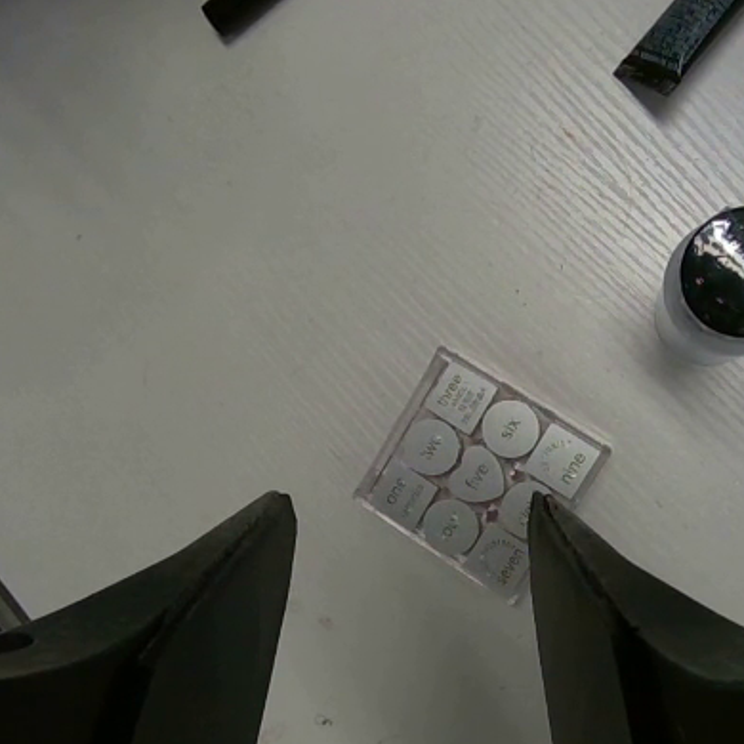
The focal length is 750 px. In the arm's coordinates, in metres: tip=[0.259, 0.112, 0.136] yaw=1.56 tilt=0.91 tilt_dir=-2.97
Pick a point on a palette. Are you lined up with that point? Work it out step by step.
Palette: at (454, 475)
Spot straight below the gripper: (499, 476)
Gap right in the picture: about -0.016 m
Gap up in the picture: about 0.000 m
Picture right, in the arm's axes = (cos(yaw), sin(yaw)) = (cos(1.56), sin(1.56)) = (0.011, 1.000)
Picture up, in the arm's axes = (-sin(yaw), cos(yaw)) = (-1.000, 0.011)
Move = gap right * picture right + gap up * picture up = -0.016 * (0.011, 1.000) + 0.000 * (-1.000, 0.011) = (0.000, -0.016) m
Target = tip + move = (0.259, 0.112) + (0.000, -0.016) = (0.259, 0.096) m
Distance to move = sqrt(0.000^2 + (-0.016)^2) = 0.016 m
Lined up (within 0.02 m)? 0.016 < 0.02, so yes
